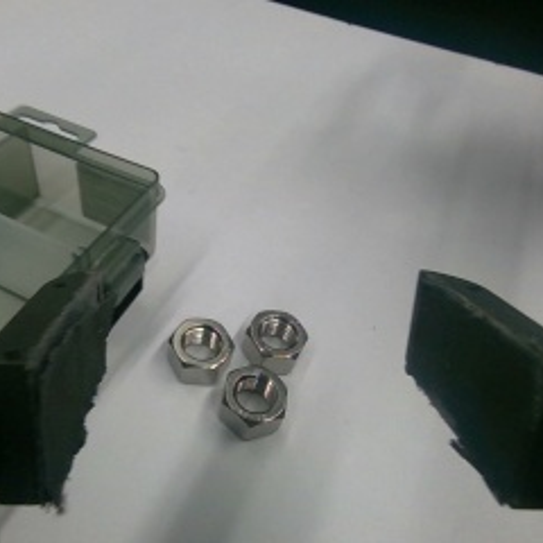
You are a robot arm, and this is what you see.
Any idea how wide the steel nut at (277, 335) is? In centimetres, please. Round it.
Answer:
2cm, roughly.
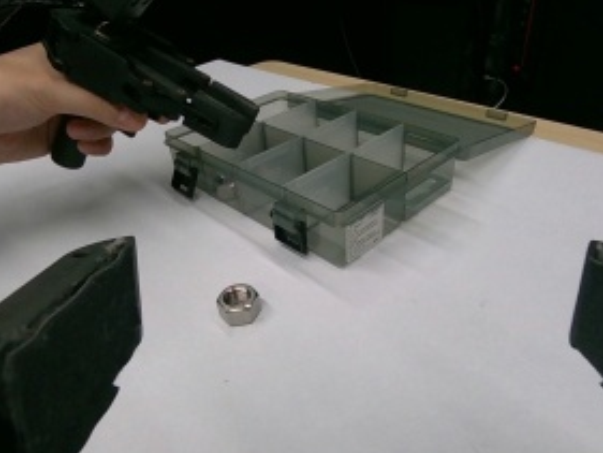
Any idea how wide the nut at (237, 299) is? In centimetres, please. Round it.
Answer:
2cm, roughly.
